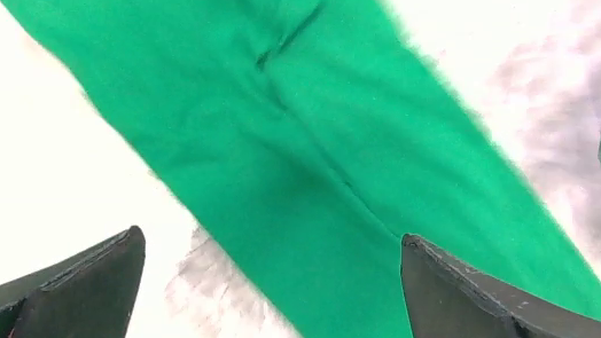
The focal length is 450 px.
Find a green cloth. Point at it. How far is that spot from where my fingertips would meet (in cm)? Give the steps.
Where the fingertips would meet: at (270, 243), depth ≈ 14.9 cm
Green cloth: at (219, 34), depth ≈ 32.7 cm
Ahead = object depth - fingertip depth = 32.7 - 14.9 = 17.8 cm
Right of the fingertips ≈ -4.4 cm
Down from the fingertips ≈ -13.1 cm
Total distance = sqrt(ahead^2 + right^2 + down^2) = sqrt(17.8^2 + (-4.4)^2 + (-13.1)^2) = 22.5 cm
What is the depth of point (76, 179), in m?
0.309
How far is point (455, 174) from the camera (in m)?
0.349
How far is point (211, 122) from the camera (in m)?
0.324
